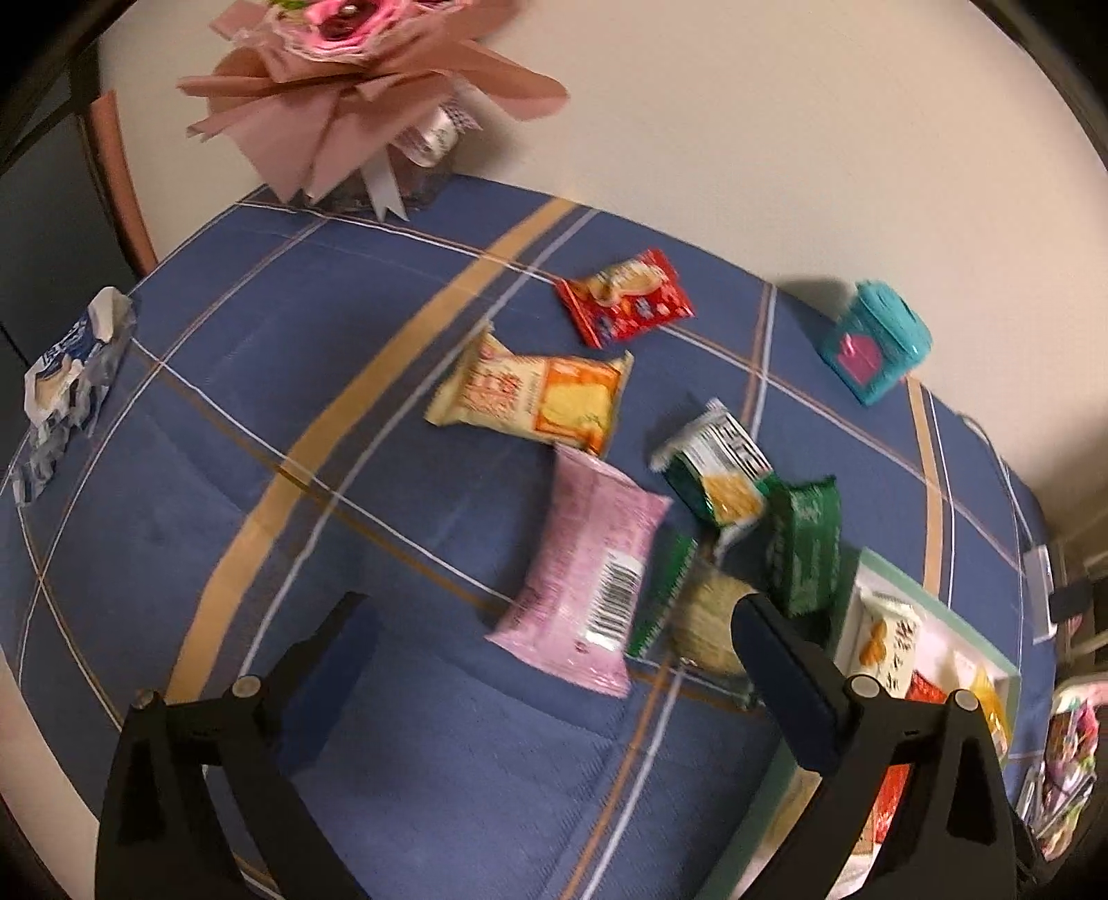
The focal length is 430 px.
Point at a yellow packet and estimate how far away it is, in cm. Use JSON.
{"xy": [537, 398], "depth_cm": 21.4}
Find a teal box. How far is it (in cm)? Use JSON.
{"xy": [879, 338], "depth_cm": 26.0}
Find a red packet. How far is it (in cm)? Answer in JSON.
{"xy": [636, 295], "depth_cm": 26.9}
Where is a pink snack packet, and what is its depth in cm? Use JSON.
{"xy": [567, 626], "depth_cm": 16.9}
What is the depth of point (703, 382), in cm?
28.0
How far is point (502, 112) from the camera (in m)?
0.32
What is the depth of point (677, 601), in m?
0.19
